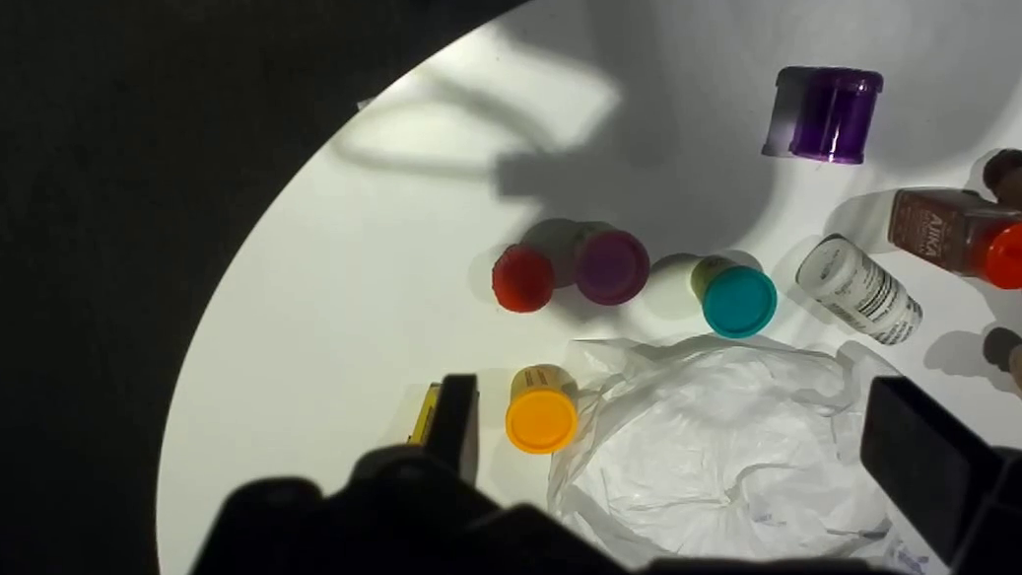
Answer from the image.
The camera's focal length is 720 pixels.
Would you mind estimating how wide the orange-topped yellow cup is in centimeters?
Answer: About 4.7 centimetres, judging by the image.
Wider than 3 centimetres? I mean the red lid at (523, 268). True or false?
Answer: True
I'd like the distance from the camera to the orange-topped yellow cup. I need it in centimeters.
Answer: Approximately 49.9 centimetres.
